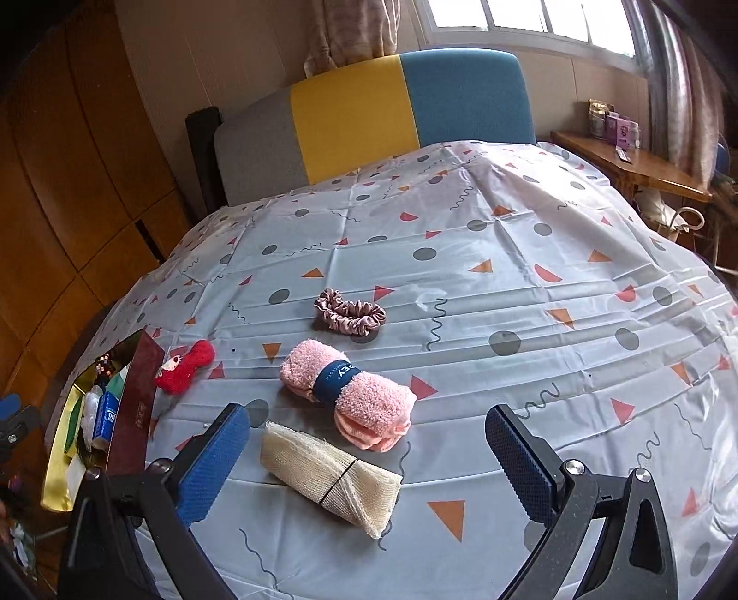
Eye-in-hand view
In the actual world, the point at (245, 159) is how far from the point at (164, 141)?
73.9 cm

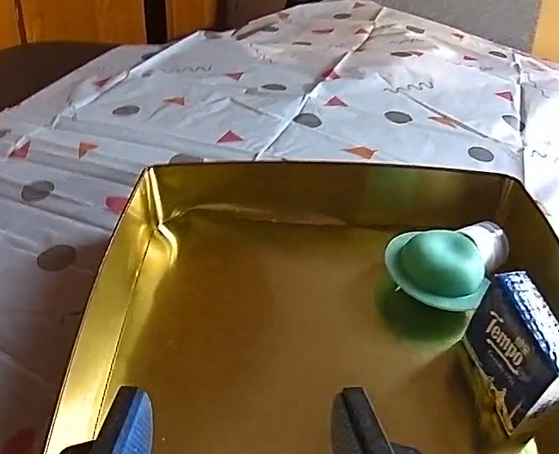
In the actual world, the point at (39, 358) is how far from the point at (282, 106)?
37.4 cm

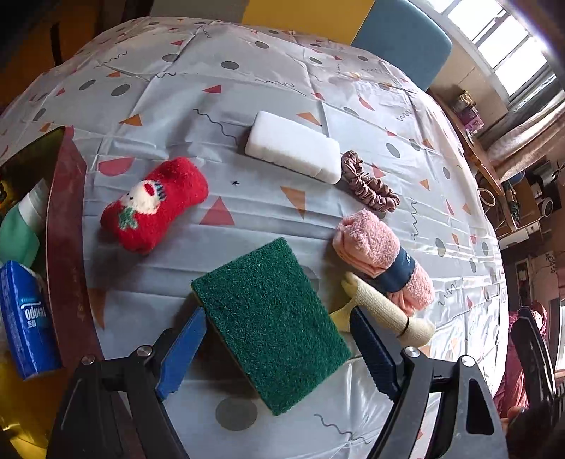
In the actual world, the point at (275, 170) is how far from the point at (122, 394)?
23.1 cm

